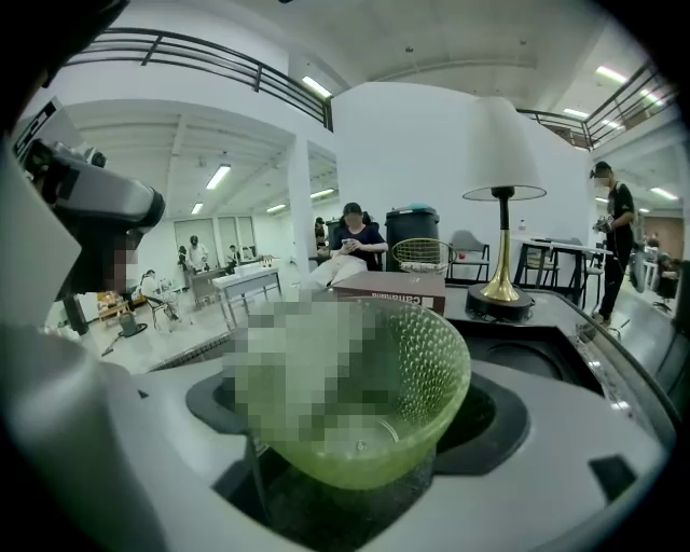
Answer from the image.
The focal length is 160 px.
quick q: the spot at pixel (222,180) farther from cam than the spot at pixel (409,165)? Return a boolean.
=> true
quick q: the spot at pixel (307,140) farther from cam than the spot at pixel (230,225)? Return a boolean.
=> false
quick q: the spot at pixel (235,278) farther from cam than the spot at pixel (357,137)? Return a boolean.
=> false
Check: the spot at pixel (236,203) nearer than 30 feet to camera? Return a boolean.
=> true
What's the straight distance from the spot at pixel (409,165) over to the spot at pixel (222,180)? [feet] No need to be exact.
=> The actual distance between the spot at pixel (409,165) and the spot at pixel (222,180) is close to 13 feet.
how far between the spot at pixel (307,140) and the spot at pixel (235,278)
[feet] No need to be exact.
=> The spot at pixel (307,140) and the spot at pixel (235,278) are 7 feet apart.
